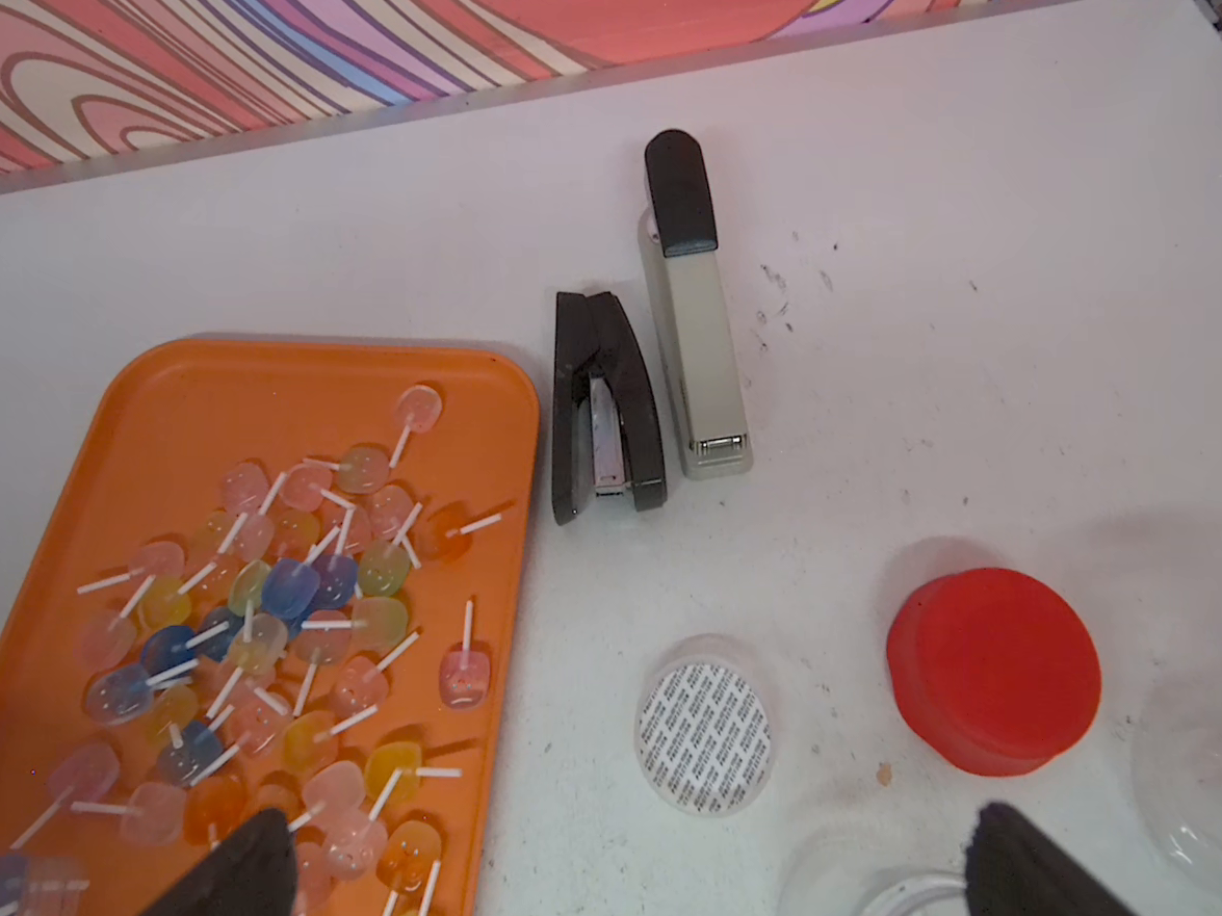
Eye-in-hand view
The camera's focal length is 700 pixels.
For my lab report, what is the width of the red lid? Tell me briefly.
Best guess: 7.3 cm.
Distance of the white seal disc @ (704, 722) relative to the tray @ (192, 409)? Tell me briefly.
Just about 28.8 cm.
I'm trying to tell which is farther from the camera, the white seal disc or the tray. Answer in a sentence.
My answer is the tray.
